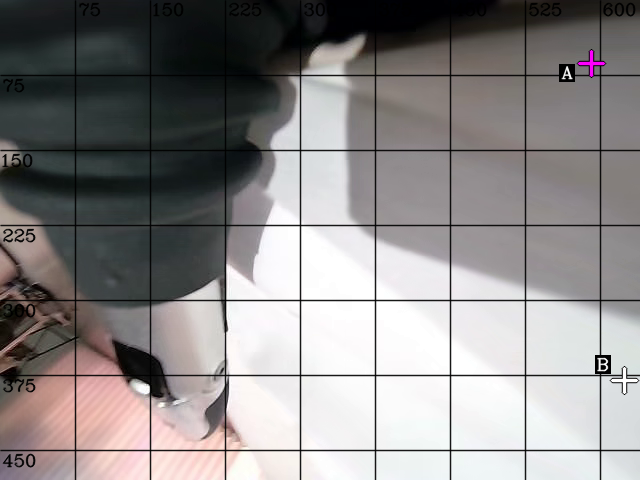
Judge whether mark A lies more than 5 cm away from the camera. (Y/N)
Y
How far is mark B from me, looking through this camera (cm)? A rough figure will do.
15 cm
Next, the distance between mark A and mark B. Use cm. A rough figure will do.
14 cm
